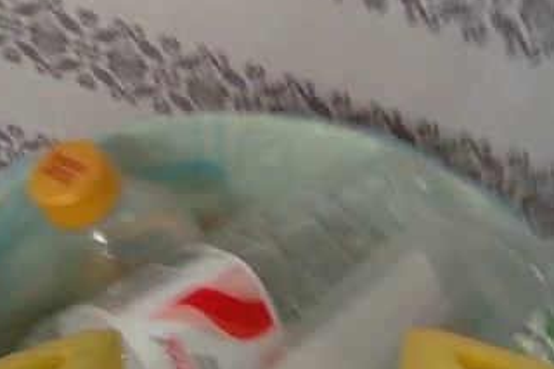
[request] Tell me if the orange cap is wider than 0.04 m.
A. Yes
B. No
[reply] B. No
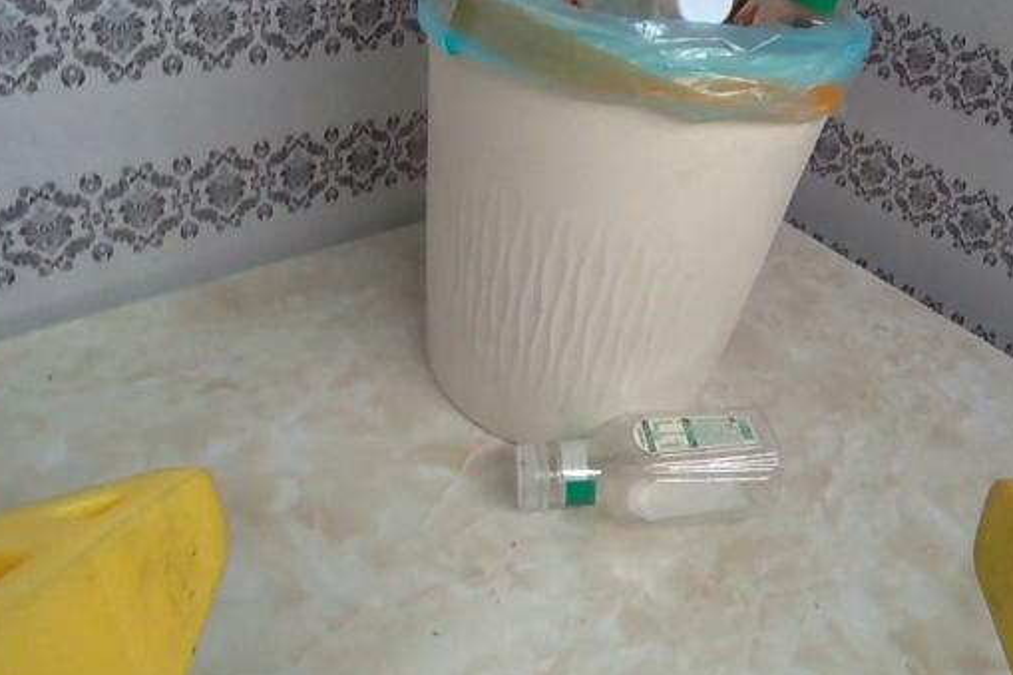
[request] Tell me if the bottle at <699, 468> is wider than 0.04 m.
A. Yes
B. No
[reply] A. Yes
